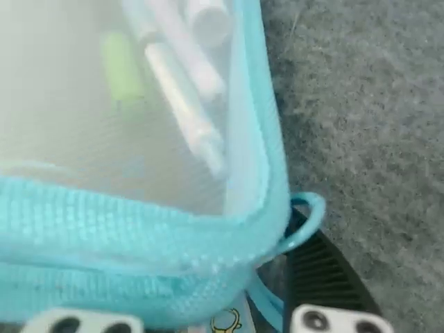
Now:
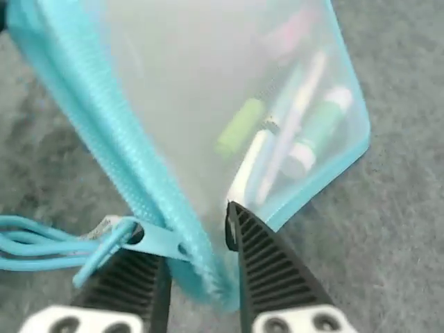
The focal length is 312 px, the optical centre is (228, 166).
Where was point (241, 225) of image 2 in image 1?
moved
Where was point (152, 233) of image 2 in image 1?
moved
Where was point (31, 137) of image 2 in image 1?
out of view
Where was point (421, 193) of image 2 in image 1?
out of view
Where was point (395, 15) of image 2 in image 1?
out of view
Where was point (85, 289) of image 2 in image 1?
on the gripper
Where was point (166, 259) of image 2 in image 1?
moved
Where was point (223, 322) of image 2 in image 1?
out of view
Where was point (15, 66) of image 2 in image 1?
out of view
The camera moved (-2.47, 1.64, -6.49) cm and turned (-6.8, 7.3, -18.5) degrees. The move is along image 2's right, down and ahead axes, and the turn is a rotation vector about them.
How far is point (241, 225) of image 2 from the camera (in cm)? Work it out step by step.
Match in image 1: it moved, so can't triangulate
Estimated depth ≈ 12.0 cm
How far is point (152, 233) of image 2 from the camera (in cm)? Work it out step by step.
Match in image 1: it moved, so can't triangulate
Estimated depth ≈ 9.6 cm
